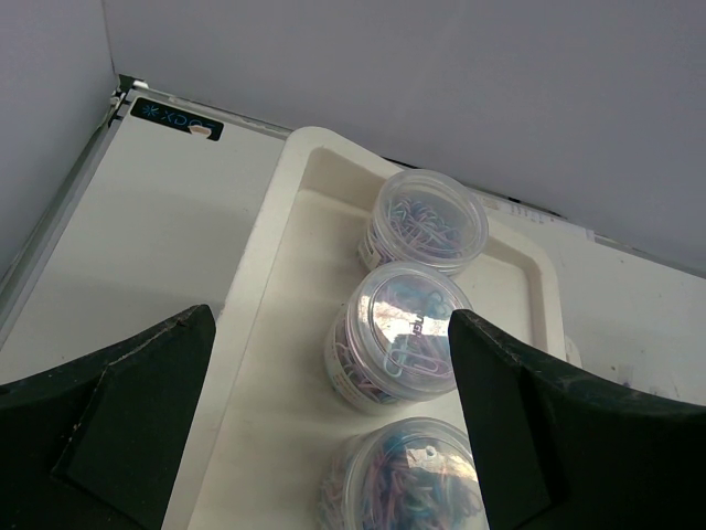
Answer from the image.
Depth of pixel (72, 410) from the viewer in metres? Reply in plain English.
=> 0.076 m.
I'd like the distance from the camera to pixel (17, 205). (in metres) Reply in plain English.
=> It's roughly 0.425 m from the lens.
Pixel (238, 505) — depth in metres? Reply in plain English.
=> About 0.175 m from the camera.
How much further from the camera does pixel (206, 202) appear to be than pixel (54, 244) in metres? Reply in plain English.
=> 0.073 m behind.
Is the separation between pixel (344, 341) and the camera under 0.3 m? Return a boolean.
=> true
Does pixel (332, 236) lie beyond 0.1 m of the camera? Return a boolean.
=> true
